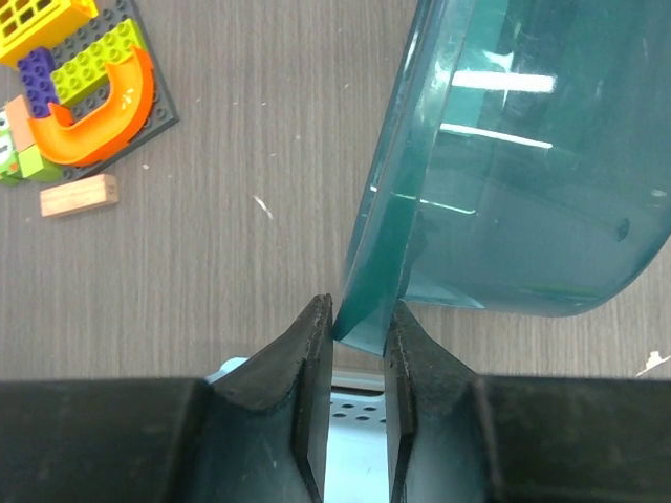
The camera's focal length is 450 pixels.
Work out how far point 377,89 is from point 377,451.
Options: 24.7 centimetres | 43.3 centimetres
24.7 centimetres
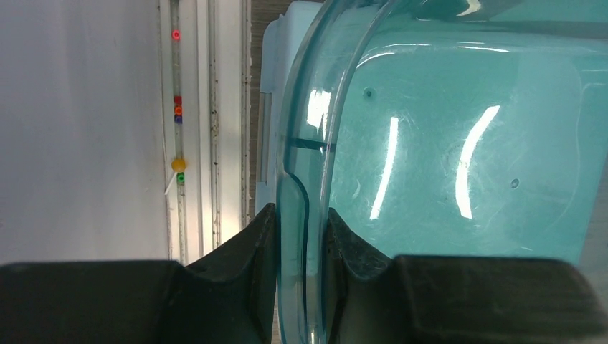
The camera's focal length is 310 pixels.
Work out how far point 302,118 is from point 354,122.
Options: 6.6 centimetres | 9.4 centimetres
9.4 centimetres
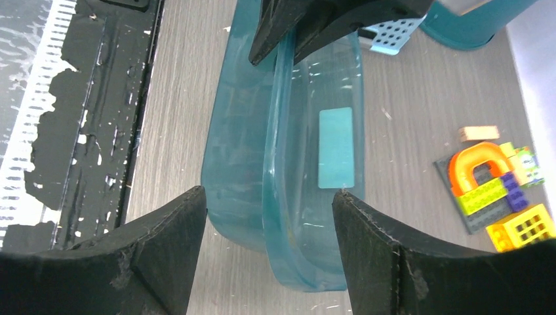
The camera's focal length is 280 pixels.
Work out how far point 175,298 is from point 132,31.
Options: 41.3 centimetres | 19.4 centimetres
41.3 centimetres
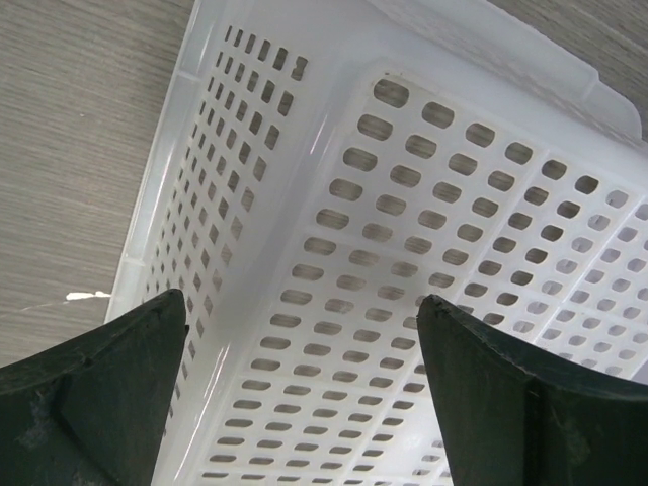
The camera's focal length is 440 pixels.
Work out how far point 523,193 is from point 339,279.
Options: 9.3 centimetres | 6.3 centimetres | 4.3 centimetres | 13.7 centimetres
6.3 centimetres
